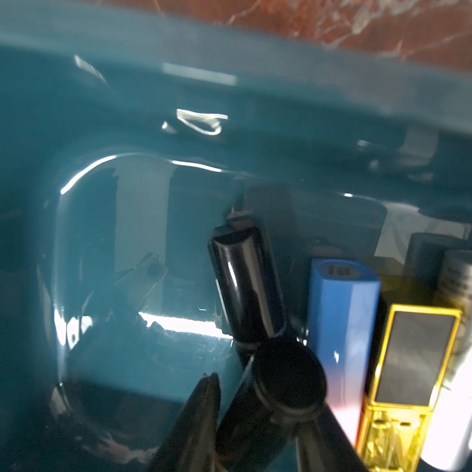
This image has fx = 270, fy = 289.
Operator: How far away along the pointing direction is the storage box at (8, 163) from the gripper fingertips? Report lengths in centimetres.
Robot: About 1.5 centimetres, forward only.
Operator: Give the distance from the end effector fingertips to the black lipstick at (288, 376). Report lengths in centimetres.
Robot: Roughly 3.3 centimetres.
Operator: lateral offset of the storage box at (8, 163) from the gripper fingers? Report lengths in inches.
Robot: Should be 2.9 inches to the left.
